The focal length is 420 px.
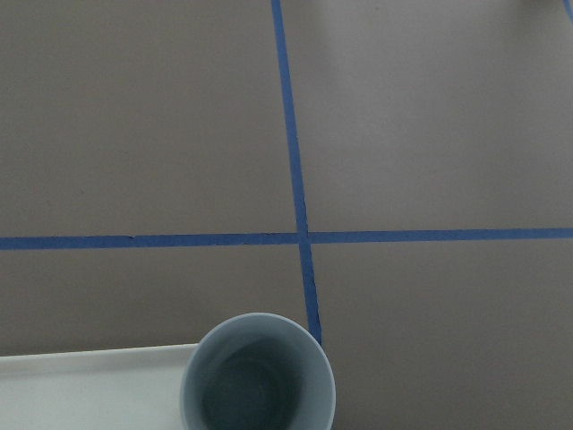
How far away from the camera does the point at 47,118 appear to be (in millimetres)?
346

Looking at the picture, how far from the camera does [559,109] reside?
45.7cm

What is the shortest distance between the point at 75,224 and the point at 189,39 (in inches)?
8.39

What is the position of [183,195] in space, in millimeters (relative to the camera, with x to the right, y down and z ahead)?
(-83, -18, 337)

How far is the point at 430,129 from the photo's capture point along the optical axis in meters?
0.412

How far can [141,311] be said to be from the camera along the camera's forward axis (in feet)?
0.962

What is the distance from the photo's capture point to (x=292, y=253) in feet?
1.087

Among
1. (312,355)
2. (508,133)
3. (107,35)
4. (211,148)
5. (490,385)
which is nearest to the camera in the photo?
(312,355)

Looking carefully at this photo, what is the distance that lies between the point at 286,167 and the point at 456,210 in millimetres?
158

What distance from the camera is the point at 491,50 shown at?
48.0 cm

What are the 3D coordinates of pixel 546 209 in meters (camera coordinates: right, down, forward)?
(0.246, -0.008, 0.394)

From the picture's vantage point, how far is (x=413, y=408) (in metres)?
0.296

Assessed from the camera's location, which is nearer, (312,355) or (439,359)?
(312,355)

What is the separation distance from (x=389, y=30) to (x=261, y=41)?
149 mm

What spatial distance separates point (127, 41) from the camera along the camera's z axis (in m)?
0.395

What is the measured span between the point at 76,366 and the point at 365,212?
24.5 cm

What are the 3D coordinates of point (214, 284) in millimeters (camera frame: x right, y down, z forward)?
(-54, 50, 310)

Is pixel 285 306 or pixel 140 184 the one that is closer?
pixel 285 306

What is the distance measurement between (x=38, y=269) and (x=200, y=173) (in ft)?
0.452

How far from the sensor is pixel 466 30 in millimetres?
488

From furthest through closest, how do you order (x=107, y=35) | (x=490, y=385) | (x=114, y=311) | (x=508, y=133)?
(x=508, y=133) → (x=107, y=35) → (x=490, y=385) → (x=114, y=311)

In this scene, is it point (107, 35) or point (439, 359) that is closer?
point (439, 359)

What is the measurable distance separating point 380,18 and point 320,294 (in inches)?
13.07
